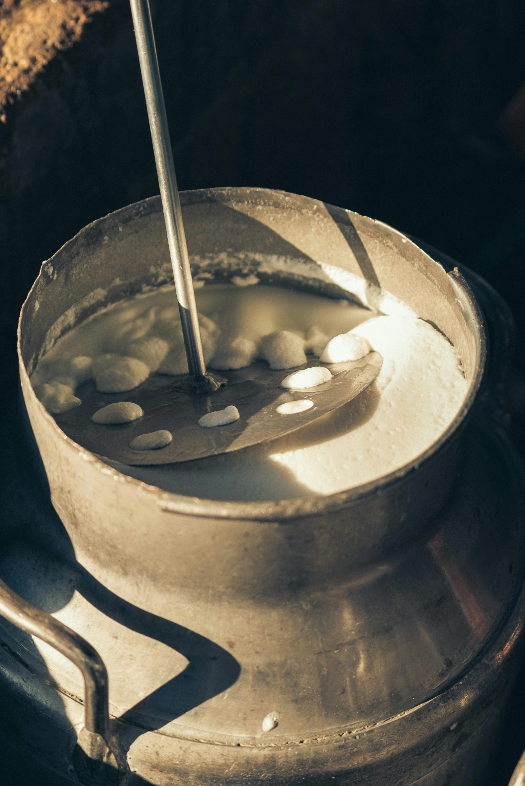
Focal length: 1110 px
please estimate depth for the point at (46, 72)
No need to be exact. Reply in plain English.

From the viewpoint of this photo, the point at (46, 72) is 0.68 m away.

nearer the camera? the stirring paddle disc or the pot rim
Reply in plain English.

The nearer to the camera, of the stirring paddle disc and the pot rim, is the pot rim.

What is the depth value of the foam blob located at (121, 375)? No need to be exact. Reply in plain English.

From where the picture was taken, the foam blob located at (121, 375) is about 0.61 m away.

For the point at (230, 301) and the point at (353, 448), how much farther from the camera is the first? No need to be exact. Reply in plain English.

The depth gap between the point at (353, 448) and the farther point at (230, 301) is 0.14 m.

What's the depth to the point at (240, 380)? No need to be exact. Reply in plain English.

The distance from the camera to the point at (240, 380) is 0.62 m.

